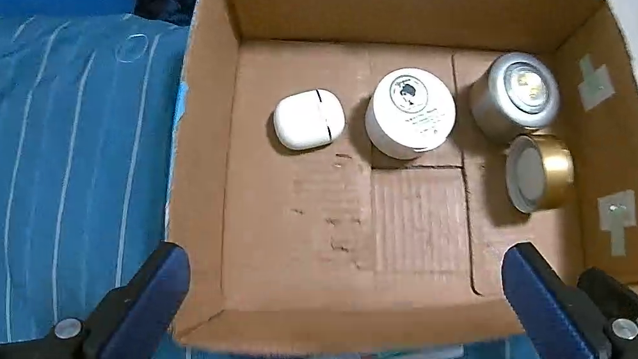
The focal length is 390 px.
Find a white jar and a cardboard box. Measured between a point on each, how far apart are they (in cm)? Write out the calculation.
White jar: pixel (410, 114), depth ≈ 29.3 cm
Cardboard box: pixel (342, 246), depth ≈ 29.0 cm
Offset across the image ≈ 11.3 cm
Depth offset = 29.3 − 29.0 = 0.3 cm
Straight-line distance = √(offset across the image² + depth offset²) = √(11.3² + 0.3²) = 11.3 cm
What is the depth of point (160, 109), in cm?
31.2
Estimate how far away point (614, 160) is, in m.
0.270
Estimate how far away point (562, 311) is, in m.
0.072
